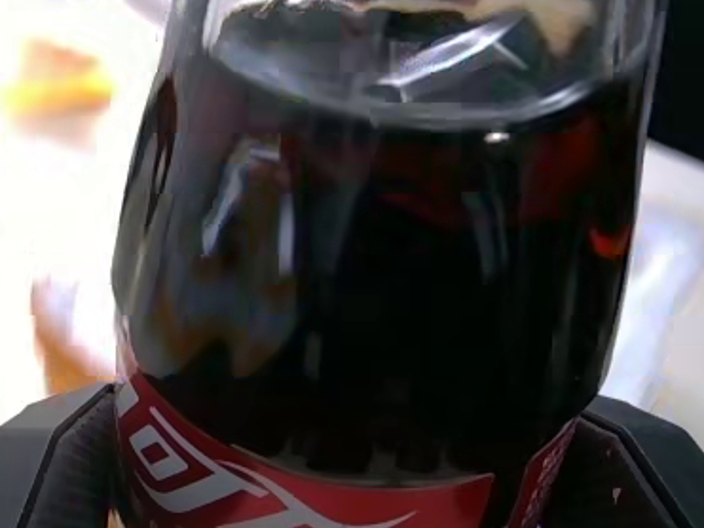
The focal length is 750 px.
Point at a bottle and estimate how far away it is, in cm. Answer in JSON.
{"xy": [397, 451], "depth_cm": 6.4}
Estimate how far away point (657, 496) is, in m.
0.069
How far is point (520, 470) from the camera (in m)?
0.070
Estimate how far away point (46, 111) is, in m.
0.401
